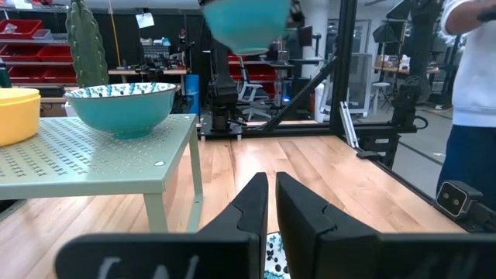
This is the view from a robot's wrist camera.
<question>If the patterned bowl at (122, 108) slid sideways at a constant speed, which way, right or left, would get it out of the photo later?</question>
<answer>right</answer>
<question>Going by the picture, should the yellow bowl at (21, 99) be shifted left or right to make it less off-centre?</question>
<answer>right</answer>
